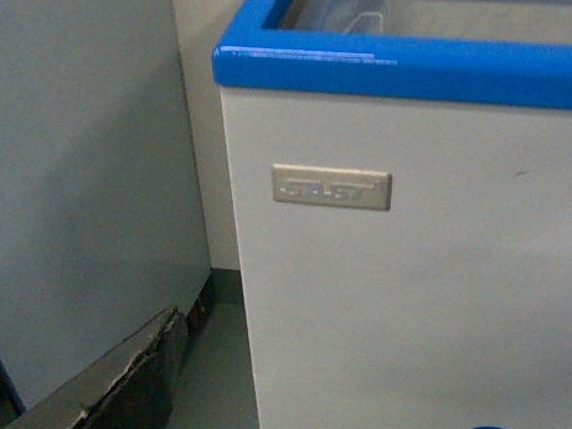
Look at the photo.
Camera distance of the white penguin-printed chest fridge at pixel (479, 114)?
(A) 10.2 inches
(B) 19.3 inches
Answer: (A) 10.2 inches
Identify whether the white penguin-printed chest fridge at pixel (479, 114) is left or right of the gripper in the image.
(A) right
(B) left
Answer: (A) right
